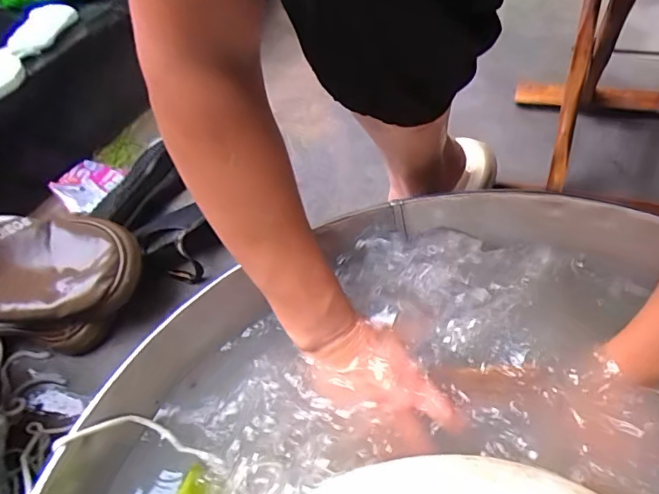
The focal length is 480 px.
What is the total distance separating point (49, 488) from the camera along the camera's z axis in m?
0.353

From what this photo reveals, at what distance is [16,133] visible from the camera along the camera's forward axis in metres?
0.801

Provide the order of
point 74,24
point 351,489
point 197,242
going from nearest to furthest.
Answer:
point 351,489 < point 197,242 < point 74,24

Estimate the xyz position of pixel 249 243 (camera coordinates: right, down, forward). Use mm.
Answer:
(-54, -2, 348)

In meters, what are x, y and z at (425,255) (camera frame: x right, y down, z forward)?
(0.088, 0.009, 0.426)

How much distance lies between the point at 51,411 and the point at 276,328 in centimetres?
33.0

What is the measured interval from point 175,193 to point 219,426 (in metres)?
0.475

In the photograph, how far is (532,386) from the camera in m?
0.358

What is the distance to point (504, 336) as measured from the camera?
38.6cm

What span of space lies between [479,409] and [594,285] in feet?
0.514

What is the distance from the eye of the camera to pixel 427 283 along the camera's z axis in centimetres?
42.4

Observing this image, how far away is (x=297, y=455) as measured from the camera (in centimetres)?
35.0

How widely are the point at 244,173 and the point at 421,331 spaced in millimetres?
201

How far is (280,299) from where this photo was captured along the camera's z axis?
1.222ft

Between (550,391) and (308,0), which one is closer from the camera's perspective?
(308,0)

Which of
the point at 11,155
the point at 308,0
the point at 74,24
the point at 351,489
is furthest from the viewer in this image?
the point at 74,24

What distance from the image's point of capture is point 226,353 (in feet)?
1.461

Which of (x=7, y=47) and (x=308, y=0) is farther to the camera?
(x=7, y=47)

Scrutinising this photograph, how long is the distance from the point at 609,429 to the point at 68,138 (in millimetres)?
885

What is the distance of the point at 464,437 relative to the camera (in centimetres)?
35.2

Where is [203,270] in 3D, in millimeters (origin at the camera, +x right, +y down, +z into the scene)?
(-166, 34, 676)

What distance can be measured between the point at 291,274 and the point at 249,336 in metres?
0.120

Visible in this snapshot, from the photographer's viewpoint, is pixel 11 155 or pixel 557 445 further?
pixel 11 155
